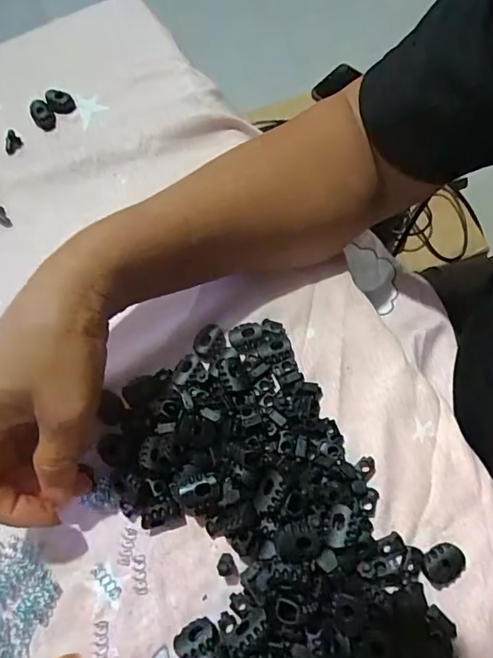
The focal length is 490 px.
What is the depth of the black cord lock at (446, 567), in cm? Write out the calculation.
Endpoints: (444, 542), (444, 586)
Physical size ≈ 2.3 cm
Size in pixels = 586 - 542 = 44 px
Depth = focal length · physical size / size in pixels = 490 · 2.3 / 44 = 25.6 cm
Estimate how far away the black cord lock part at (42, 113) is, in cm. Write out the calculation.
Endpoints: (32, 101), (53, 129)
Physical size ≈ 2.9 cm
Size in pixels = √((53 - 32)² + (129 - 101)²) = 35 px
Depth = focal length · physical size / size in pixels = 490 · 2.9 / 35 = 40.6 cm
